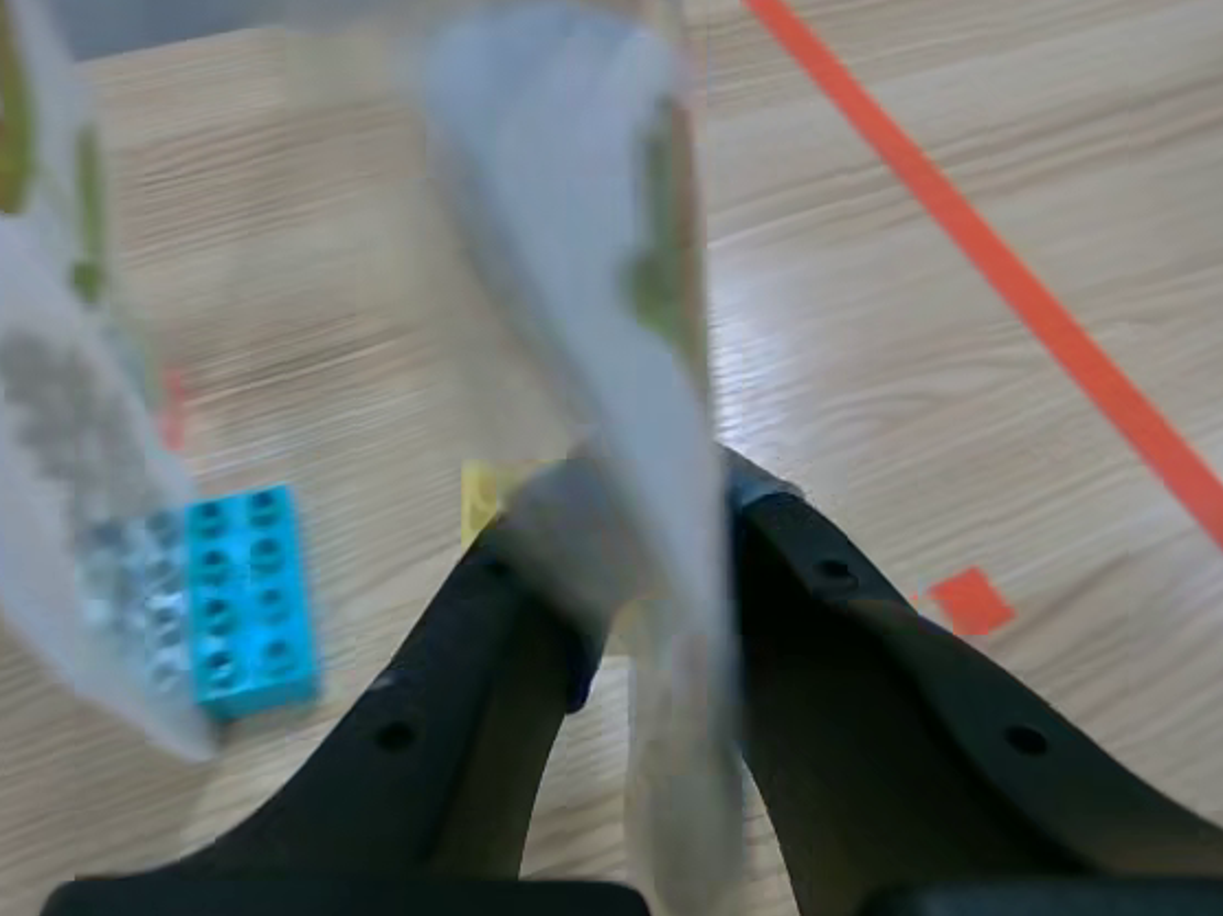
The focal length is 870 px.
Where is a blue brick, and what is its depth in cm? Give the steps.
Pixel: (251, 620)
Edges: (228, 496), (262, 711)
Span in pixels = sqrt((262 - 228)^2 + (711 - 496)^2) = 218 px
True span: about 6.1 cm
Depth = focal length * true span / span in pixels = 870 * 6.1 / 218 = 24.3 cm
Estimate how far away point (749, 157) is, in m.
0.386
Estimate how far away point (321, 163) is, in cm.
38.1
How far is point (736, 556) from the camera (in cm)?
10.5
